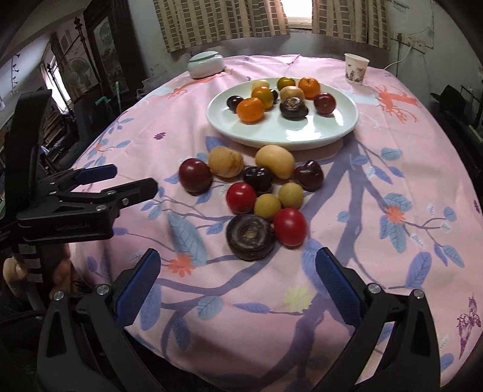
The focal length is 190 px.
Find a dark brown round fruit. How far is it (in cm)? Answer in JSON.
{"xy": [195, 176], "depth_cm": 20.0}
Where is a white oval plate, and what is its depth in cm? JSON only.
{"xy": [316, 131], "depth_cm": 25.1}
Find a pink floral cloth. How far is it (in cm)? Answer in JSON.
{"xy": [395, 208], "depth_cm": 15.3}
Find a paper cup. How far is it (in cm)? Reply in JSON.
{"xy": [356, 64], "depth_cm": 32.1}
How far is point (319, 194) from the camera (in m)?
0.189
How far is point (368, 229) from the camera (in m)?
0.150
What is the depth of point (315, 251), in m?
0.153
